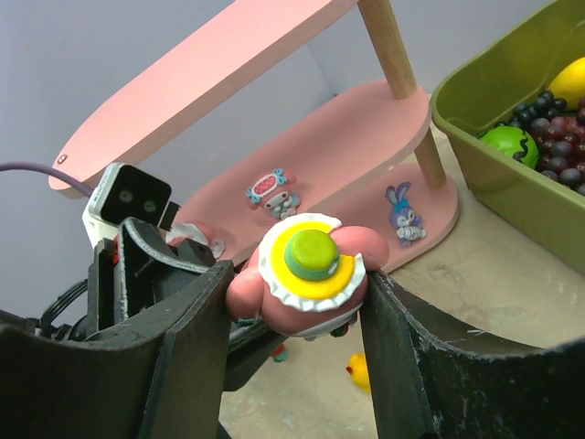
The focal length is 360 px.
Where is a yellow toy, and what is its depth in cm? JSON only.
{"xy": [356, 368], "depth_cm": 40.6}
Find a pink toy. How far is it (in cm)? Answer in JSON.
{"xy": [302, 301], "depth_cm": 10.7}
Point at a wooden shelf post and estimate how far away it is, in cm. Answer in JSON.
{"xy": [400, 80], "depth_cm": 41.2}
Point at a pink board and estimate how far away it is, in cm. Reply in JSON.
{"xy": [252, 34], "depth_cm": 31.2}
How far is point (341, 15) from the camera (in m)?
0.285
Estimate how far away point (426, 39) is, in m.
0.646
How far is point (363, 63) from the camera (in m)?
0.790
